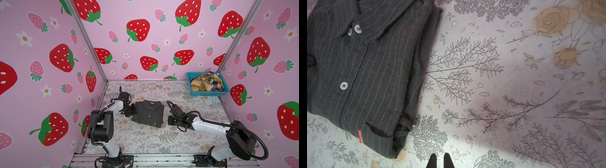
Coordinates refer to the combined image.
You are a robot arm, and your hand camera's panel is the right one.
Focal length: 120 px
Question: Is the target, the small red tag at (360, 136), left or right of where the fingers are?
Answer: Left

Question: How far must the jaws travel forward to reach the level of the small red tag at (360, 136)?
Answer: 6.6 centimetres

